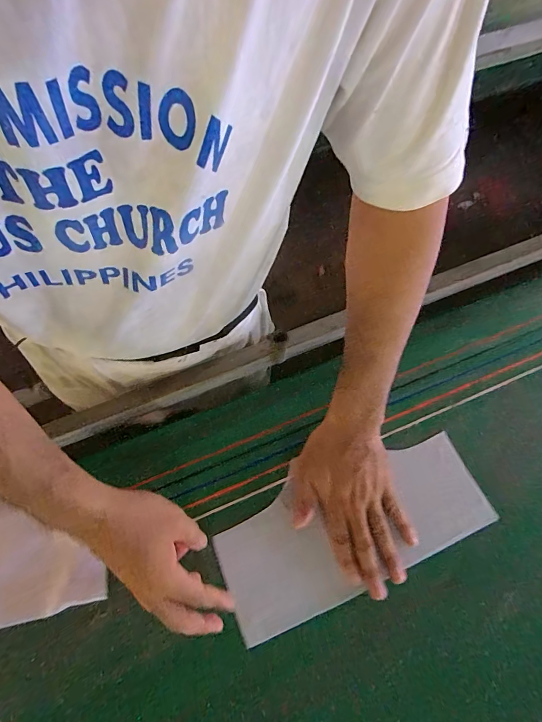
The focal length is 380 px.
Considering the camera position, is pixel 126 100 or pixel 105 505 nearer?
pixel 126 100

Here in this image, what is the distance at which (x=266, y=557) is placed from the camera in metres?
0.424

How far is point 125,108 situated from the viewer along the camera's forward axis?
184mm

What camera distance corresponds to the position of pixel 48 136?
0.178 m

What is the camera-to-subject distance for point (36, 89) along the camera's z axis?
15.9 centimetres

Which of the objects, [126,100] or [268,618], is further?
[268,618]

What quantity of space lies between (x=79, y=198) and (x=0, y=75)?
0.071m

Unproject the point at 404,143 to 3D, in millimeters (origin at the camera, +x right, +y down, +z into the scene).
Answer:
(92, -151, 261)

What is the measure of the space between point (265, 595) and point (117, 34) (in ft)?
1.532

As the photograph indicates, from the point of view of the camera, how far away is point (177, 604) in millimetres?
339

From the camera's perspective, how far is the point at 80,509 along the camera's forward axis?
31.0 centimetres

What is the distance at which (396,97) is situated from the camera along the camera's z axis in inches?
9.49

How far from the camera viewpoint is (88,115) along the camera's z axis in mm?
184

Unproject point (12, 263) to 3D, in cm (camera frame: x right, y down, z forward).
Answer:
(-17.7, -6.7, 25.9)

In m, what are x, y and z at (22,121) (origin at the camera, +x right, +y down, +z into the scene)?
(-0.110, -0.107, 0.168)

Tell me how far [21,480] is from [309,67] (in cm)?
33.6

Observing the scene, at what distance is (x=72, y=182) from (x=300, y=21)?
0.141m

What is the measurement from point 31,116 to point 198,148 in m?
0.077

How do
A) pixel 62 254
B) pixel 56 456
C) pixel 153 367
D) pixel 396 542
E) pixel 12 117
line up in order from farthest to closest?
1. pixel 153 367
2. pixel 396 542
3. pixel 56 456
4. pixel 62 254
5. pixel 12 117

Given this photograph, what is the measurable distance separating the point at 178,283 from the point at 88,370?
8.79 inches

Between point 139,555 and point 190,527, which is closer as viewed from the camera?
point 139,555

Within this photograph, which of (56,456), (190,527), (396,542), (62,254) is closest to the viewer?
(62,254)

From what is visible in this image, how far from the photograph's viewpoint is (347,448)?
40.9 centimetres
